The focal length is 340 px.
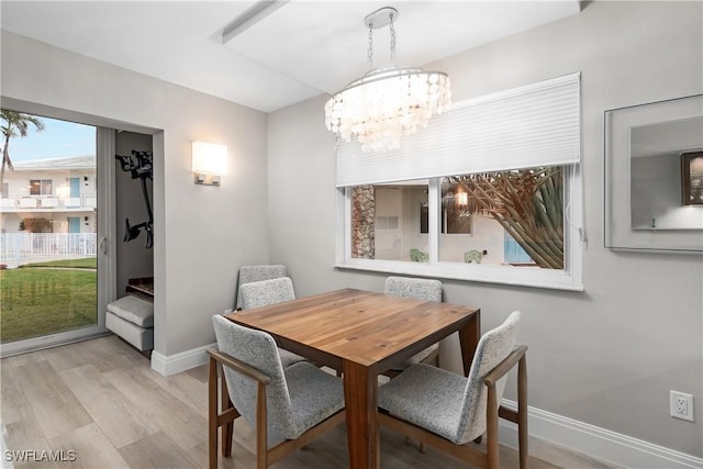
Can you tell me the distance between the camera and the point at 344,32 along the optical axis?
2.08 metres

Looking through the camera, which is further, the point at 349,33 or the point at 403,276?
the point at 403,276

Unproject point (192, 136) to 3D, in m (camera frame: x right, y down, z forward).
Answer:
(-1.42, -0.87, 3.04)

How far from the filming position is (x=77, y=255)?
3637 mm

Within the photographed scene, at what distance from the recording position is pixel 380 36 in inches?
83.7

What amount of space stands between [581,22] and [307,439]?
2.54m

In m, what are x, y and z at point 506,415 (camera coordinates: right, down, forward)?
(0.73, 0.85, 1.59)

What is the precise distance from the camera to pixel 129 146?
4.00m

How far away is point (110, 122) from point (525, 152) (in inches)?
118

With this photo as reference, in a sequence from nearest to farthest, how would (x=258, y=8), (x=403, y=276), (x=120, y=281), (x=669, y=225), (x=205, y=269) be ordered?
(x=669, y=225), (x=258, y=8), (x=403, y=276), (x=205, y=269), (x=120, y=281)

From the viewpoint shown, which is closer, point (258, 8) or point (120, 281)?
point (258, 8)

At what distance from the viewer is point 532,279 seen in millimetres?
2129

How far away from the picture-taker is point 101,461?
1.81 meters

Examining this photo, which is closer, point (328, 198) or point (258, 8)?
point (258, 8)

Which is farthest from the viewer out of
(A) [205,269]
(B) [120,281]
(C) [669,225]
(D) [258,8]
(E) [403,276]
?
(B) [120,281]

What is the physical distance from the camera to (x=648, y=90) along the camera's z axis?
5.55 ft

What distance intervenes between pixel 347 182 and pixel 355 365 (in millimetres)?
1931

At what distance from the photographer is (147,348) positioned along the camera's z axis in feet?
10.4

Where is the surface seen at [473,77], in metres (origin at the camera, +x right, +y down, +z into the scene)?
(0.82, -1.05, 2.27)

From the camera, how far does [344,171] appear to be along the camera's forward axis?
299cm

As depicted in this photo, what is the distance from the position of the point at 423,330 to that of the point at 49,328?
3.89 metres

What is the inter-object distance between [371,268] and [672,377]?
191 centimetres

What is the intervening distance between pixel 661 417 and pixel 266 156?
3596 mm
